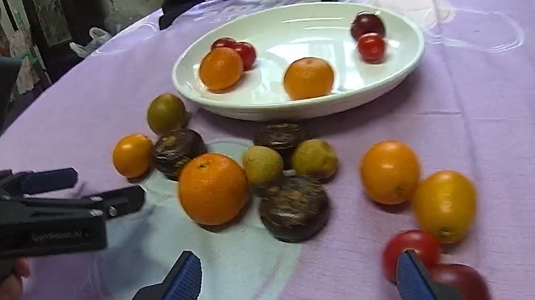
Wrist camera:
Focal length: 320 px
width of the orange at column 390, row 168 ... 0.03 m
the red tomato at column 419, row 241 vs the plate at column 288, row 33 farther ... the plate
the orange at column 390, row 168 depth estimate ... 0.17 m
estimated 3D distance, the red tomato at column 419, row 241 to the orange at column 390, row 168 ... 0.05 m
